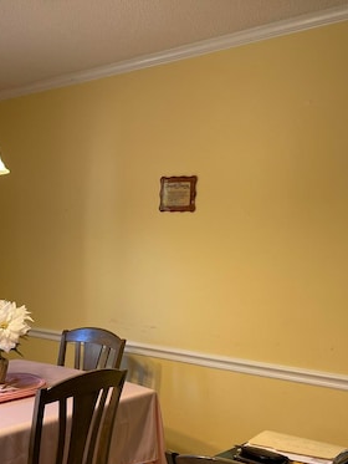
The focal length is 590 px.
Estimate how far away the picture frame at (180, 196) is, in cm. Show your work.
Endpoints: (159, 193), (196, 193)
Actual span ≈ 19.5 cm
Span in pixels = 196 - 159 = 37 px
Distance = focal length * actual span / span in pixels = 590 * 19.5 / 37 = 310.9 cm
